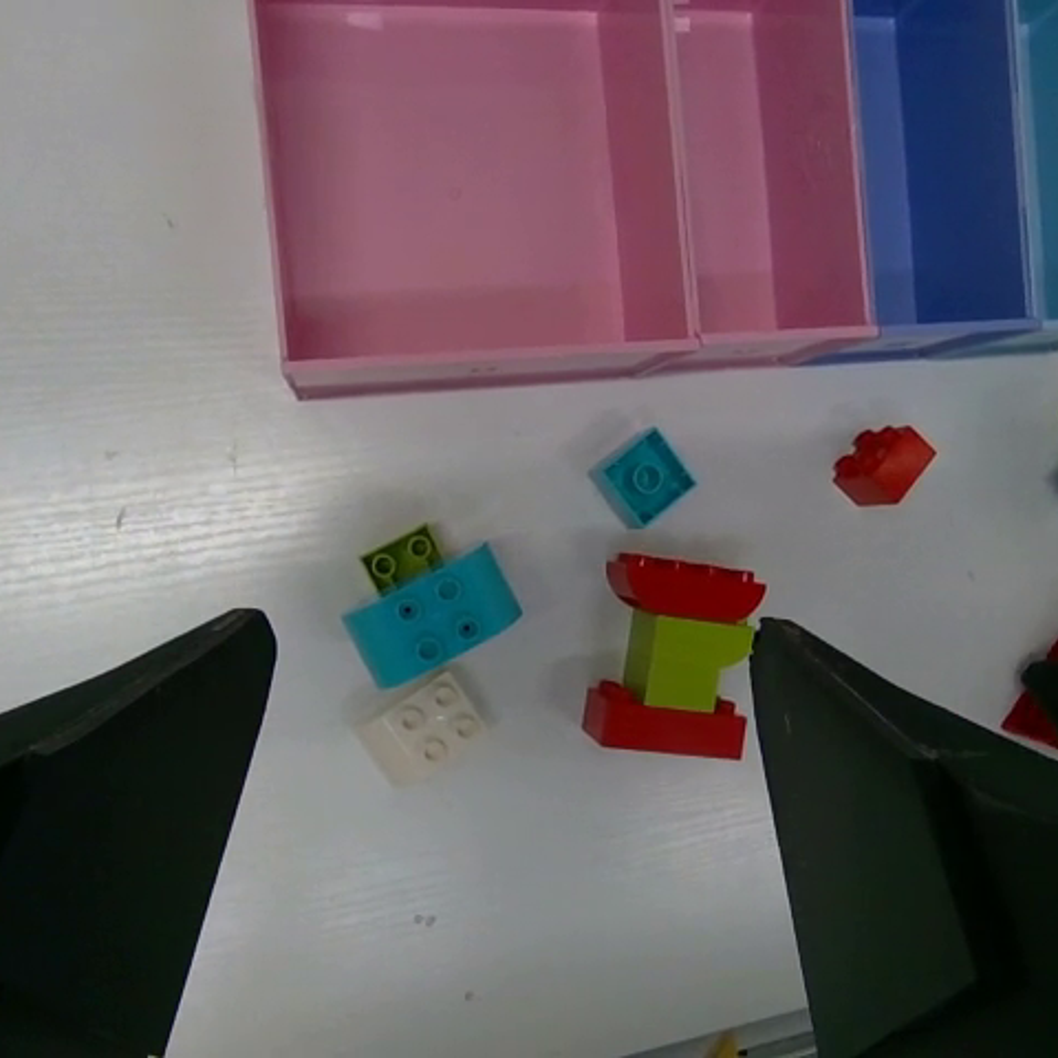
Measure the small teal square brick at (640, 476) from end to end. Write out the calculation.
Real span ≈ 3.4 cm
Edges: (619, 448), (666, 510)
Span in the image = √((666 − 619)² + (510 − 448)²) = 78 px
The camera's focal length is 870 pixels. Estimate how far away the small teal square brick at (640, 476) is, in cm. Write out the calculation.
Distance = focal length × real span ÷ span in the image = 870 × 3.4 ÷ 78 = 37.9 cm
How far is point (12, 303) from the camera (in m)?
0.335
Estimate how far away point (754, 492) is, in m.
0.403
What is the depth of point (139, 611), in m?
0.347
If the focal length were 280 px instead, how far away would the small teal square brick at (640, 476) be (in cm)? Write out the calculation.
Distance = focal length × real span ÷ span in the image = 280 × 3.4 ÷ 78 = 12.2 cm
